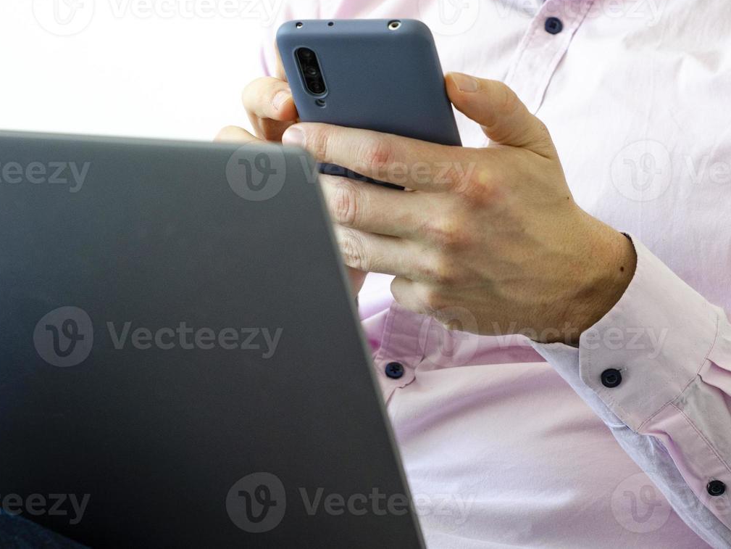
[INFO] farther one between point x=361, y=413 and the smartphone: smartphone
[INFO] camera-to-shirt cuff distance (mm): 748
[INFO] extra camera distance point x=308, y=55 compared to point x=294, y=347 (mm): 125
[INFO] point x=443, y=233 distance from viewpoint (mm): 709
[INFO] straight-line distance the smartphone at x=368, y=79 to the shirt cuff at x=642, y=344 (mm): 191
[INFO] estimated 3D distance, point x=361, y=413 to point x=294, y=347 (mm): 37
